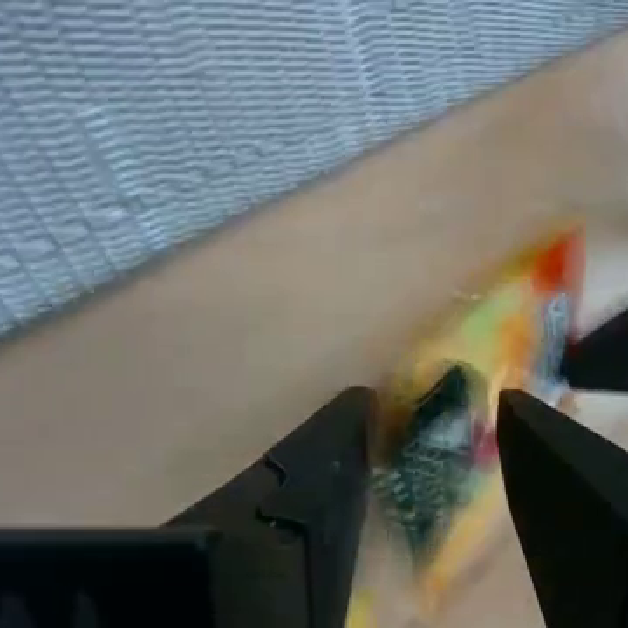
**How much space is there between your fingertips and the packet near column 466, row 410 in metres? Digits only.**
0.02

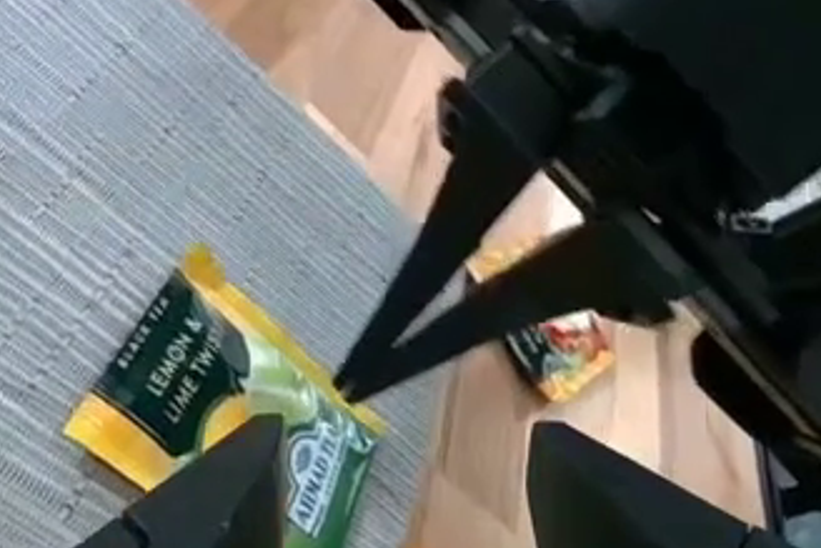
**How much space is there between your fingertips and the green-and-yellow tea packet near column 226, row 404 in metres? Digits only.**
0.10

